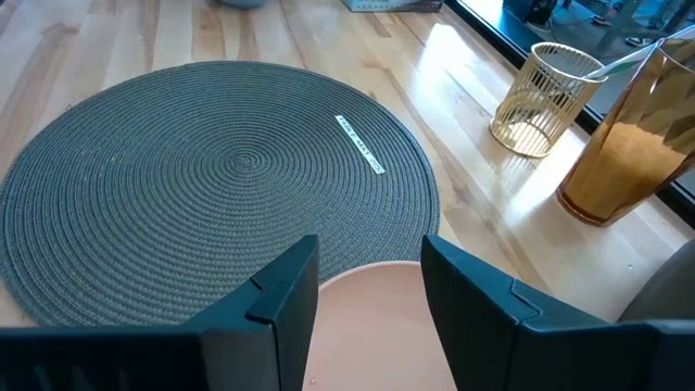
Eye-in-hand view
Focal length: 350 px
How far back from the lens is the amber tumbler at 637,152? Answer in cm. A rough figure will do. 29 cm
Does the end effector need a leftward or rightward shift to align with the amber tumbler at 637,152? right
